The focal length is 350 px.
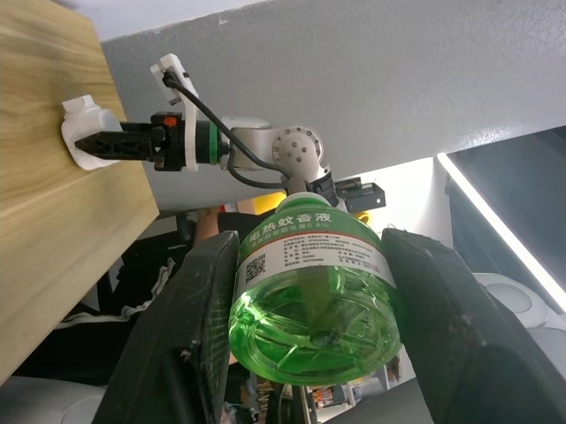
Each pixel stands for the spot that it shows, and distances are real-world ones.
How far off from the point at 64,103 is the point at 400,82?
67.9cm

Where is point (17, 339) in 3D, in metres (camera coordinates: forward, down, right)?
(0.231, 0.087, -0.179)

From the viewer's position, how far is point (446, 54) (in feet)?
2.456

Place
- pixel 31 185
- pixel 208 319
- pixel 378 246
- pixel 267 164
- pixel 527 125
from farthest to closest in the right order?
pixel 527 125 > pixel 267 164 > pixel 31 185 > pixel 378 246 > pixel 208 319

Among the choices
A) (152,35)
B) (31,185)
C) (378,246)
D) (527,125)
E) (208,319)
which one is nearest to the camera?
(208,319)

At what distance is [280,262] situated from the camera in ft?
0.250

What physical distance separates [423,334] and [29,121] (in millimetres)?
343

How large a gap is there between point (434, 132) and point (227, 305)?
0.954 meters

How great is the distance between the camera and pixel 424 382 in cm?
7.2

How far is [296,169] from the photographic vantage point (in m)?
0.386

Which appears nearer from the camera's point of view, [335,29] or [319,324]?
[319,324]

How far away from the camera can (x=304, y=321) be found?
8.1 centimetres

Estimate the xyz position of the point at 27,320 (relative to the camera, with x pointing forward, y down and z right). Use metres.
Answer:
(0.243, 0.078, -0.181)

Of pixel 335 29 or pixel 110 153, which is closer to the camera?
pixel 110 153

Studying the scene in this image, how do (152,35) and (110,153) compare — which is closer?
(110,153)

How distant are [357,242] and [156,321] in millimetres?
47

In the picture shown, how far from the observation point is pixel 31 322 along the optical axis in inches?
9.68

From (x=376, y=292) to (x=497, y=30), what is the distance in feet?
2.890

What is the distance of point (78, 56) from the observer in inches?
15.47

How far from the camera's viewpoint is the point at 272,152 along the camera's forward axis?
0.389m

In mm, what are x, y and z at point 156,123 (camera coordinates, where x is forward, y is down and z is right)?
(356, -90, -130)

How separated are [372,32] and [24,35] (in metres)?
0.594

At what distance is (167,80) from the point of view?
348mm
